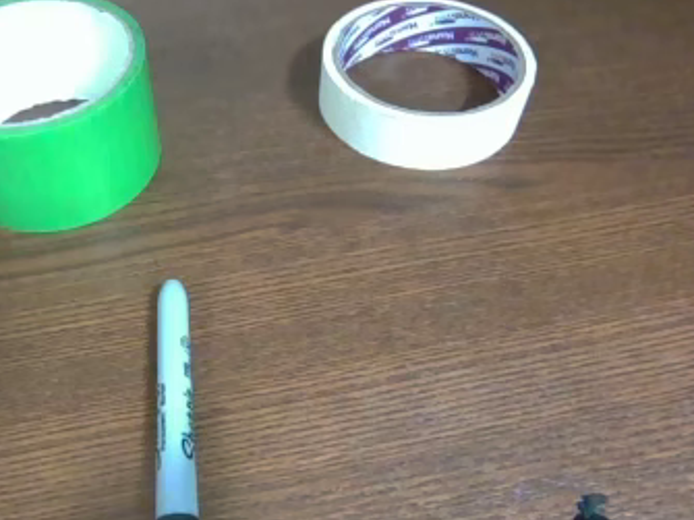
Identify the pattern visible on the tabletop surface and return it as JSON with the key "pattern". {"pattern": "wood grain"}
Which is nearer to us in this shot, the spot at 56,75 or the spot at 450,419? spot at 450,419
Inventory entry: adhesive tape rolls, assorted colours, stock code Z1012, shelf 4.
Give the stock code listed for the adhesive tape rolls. Z1012
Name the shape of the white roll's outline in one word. Round
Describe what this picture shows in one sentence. A green roll of tape, a white roll of tape and a light-coloured Sharpie marker rest on a brown wooden surface.
